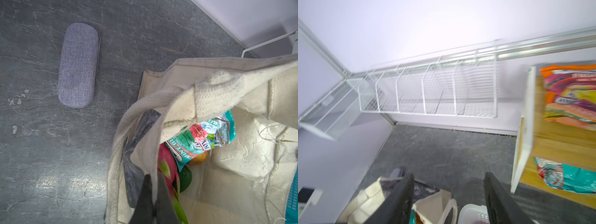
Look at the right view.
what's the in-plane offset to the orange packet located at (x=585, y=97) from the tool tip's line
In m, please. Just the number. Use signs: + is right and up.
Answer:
0.231, 0.008
